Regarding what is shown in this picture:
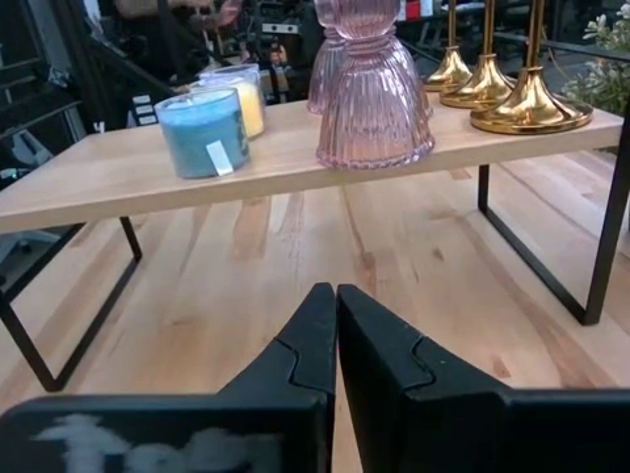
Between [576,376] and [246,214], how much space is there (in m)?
0.398

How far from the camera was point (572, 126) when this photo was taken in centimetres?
24.0

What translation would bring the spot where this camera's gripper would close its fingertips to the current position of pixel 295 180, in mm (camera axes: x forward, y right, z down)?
(131, -18, -50)

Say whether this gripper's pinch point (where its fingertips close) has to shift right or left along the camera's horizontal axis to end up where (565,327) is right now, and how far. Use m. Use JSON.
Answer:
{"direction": "right", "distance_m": 0.172}

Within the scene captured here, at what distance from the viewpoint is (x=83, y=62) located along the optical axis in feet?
2.131

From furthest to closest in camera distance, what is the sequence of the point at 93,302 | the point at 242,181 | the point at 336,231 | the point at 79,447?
the point at 336,231
the point at 93,302
the point at 242,181
the point at 79,447

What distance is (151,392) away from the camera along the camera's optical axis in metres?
0.303

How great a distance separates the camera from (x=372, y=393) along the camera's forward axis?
0.076 m

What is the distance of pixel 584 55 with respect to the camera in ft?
0.874

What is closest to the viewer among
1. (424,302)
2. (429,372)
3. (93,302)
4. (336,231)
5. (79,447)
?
(79,447)

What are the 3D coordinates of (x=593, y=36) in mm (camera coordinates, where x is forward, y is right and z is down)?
(353, 230, -165)

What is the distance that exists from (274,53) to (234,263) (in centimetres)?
29.6

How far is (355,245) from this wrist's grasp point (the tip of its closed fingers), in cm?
34.0

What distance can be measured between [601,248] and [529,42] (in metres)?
0.140

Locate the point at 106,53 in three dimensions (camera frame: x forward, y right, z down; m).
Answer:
(0.647, -0.325, -0.286)

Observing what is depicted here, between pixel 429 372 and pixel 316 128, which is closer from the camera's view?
pixel 429 372

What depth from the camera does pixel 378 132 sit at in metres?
0.242

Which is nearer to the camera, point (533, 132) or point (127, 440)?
point (127, 440)

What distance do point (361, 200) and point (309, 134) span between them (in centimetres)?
24.3

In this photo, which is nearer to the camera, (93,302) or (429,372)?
(429,372)

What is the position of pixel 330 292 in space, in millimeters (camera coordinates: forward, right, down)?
(100, 3, 13)

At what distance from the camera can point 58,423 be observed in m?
0.032

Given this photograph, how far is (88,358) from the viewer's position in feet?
1.130

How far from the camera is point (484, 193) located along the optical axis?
483 mm

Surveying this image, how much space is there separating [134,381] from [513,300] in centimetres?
30.1

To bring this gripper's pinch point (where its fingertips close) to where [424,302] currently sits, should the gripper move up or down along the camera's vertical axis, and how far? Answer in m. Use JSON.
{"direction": "down", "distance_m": 0.036}

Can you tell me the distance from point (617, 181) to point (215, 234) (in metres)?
0.398
